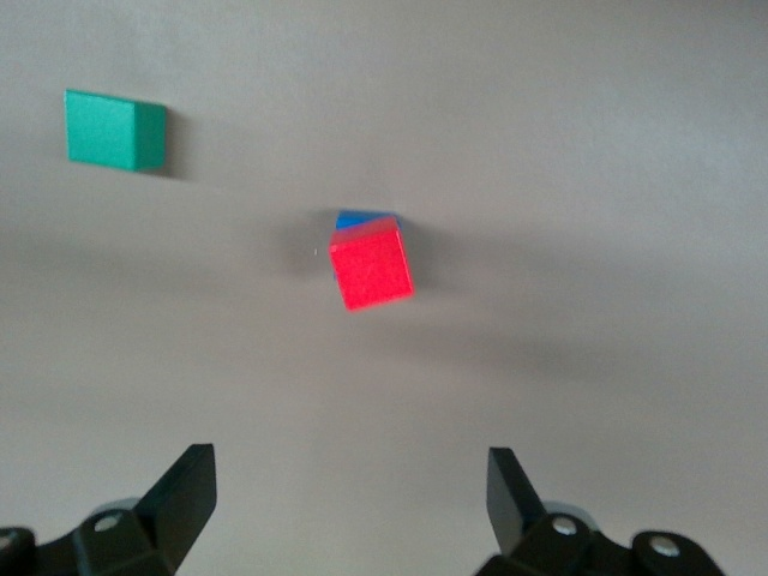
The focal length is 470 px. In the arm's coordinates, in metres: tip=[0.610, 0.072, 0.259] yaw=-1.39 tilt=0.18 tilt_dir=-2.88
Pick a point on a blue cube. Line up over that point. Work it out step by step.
Blue cube: at (363, 217)
Where the gripper would land: (365, 304)
Gap right in the image ≈ -0.002 m
Gap up in the image ≈ 0.052 m
Image right, in the arm's axes = (cos(yaw), sin(yaw)) = (cos(-1.39), sin(-1.39)) = (0.180, -0.984)
Image up, in the arm's axes = (-sin(yaw), cos(yaw)) = (0.984, 0.180)
Move = gap right × image right + gap up × image up = -0.002 × (0.180, -0.984) + 0.052 × (0.984, 0.180) = (0.051, 0.011) m
Target = tip + move = (0.610, 0.072) + (0.051, 0.011) = (0.661, 0.083) m
Distance to move = √(0.051² + 0.011²) = 0.052 m
Lined up already (within 0.02 m)? 0.052 ≥ 0.02, so no
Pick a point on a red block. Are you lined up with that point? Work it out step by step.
Red block: at (372, 269)
Where the gripper would land: (365, 304)
Gap right in the image ≈ 0.006 m
Gap up in the image ≈ 0.025 m
Image right, in the arm's axes = (cos(yaw), sin(yaw)) = (cos(-1.39), sin(-1.39)) = (0.180, -0.984)
Image up, in the arm's axes = (-sin(yaw), cos(yaw)) = (0.984, 0.180)
Move = gap right × image right + gap up × image up = 0.006 × (0.180, -0.984) + 0.025 × (0.984, 0.180) = (0.026, -0.001) m
Target = tip + move = (0.610, 0.072) + (0.026, -0.001) = (0.636, 0.071) m
Distance to move = √(0.026² + (-0.001)²) = 0.026 m
Lined up (within 0.02 m)? 0.026 ≥ 0.02, so no
